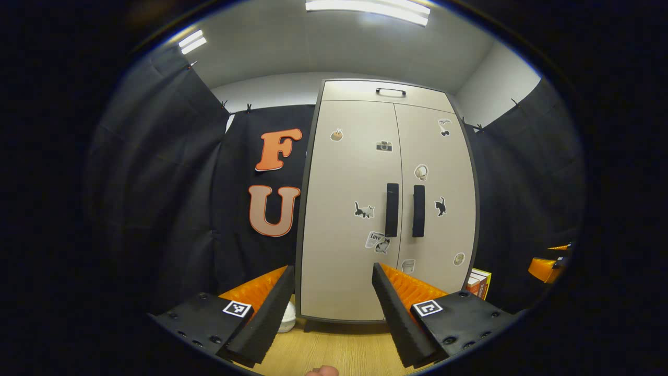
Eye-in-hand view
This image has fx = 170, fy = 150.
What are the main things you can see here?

A cabinet with stickers, two large letters, black curtains, ceiling lights, gripper jaws

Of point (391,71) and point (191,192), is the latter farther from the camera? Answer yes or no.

no

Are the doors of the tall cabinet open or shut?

The cabinet's doors are shut.

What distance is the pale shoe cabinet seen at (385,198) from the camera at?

~39.2 cm

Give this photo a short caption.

Gripper facing a pale, sticker-dotted cabinet

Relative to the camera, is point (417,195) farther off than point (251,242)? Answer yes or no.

no

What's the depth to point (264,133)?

~96.5 cm

